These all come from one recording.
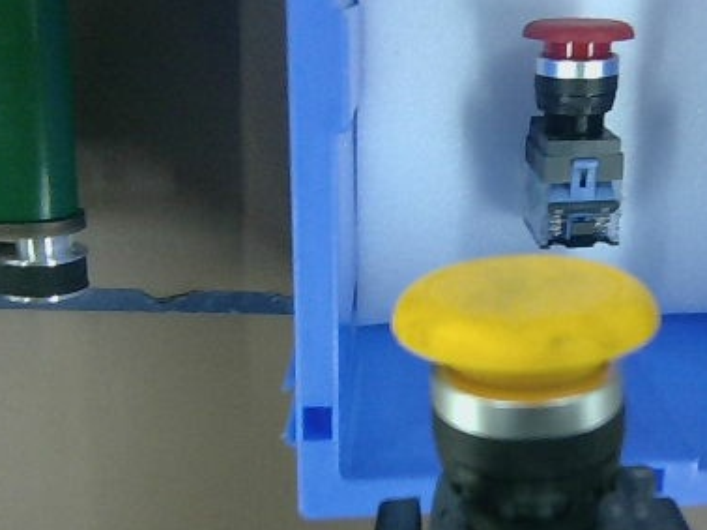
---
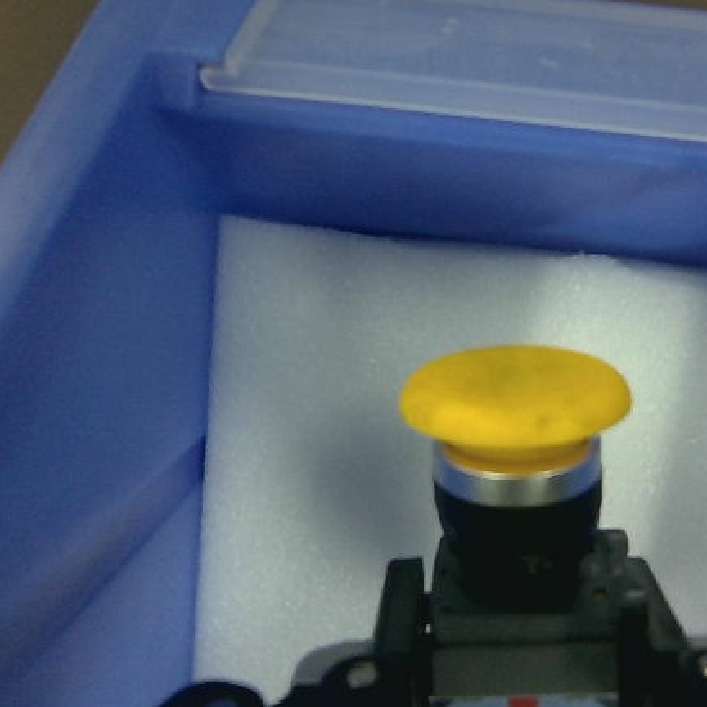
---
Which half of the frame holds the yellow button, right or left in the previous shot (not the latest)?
right

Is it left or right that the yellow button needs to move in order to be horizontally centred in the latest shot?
left

